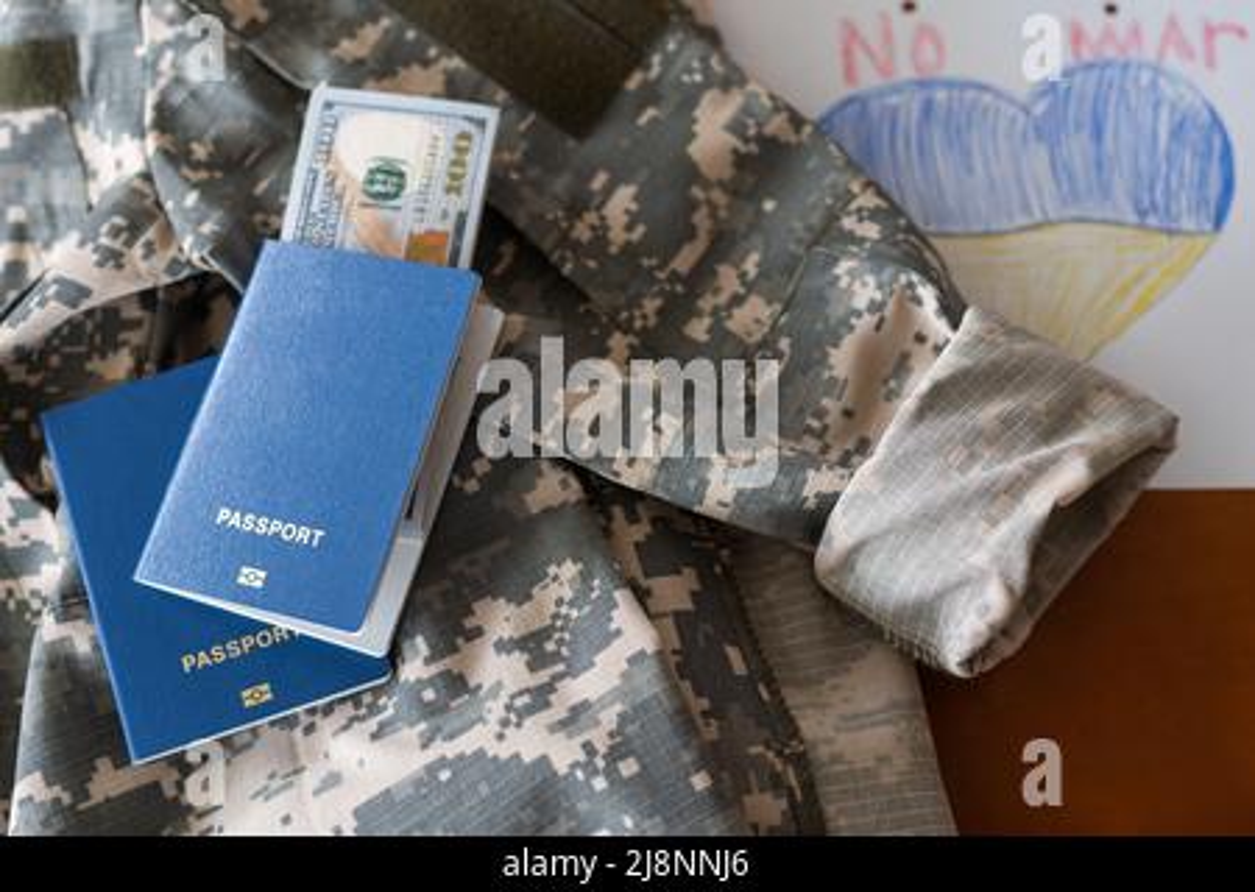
I need the width of the blue passport at [319, 444]. (in millimeters)

83

the passport cover at [151, 625], width
(in millimeters)

98

How wide is the hundred dollar bill at [391, 174], for grasping purposes, in millimeters?

67

Does the rolled camo sleeve at [988, 494] stretch wider than 70 mm? (yes/no)

Yes.

How long is the blue passport at [319, 444] at its longest point, in millimeters?

128

